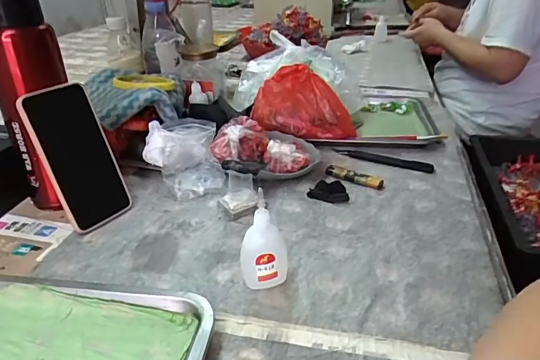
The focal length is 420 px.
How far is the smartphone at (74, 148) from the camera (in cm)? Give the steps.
Opposite edges: (45, 88), (107, 222)
Physical size parallel to the image plane ≈ 17.0 cm
Size in pixels = √((107 - 45)² + (222 - 88)²) = 148 px
Distance from the camera = focal length × physical size / size in pixels = 420 × 17.0 / 148 = 48.2 cm
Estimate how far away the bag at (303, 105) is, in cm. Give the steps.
Opposite edges: (249, 115), (351, 116)
Physical size parallel to the image plane ≈ 15.8 cm
Size in pixels = √((351 - 249)² + (116 - 115)²) = 102 px
Distance from the camera = focal length × physical size / size in pixels = 420 × 15.8 / 102 = 65.1 cm
